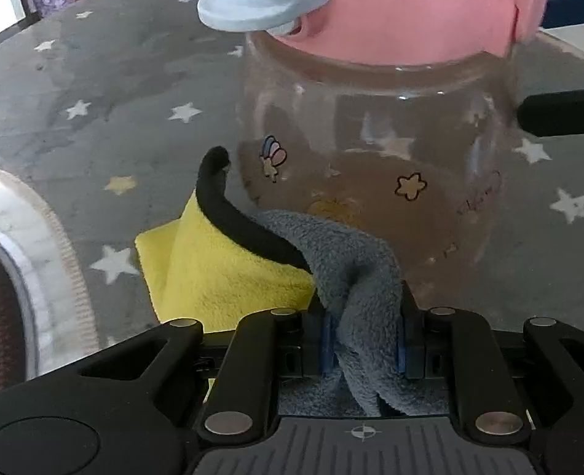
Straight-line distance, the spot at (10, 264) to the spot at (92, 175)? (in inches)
3.4
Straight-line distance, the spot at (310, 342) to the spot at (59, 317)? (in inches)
7.6
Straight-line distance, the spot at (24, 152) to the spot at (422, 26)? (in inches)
13.0
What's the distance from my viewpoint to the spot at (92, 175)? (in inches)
11.9
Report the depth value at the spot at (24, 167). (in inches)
12.3
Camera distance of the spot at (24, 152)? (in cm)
32.3
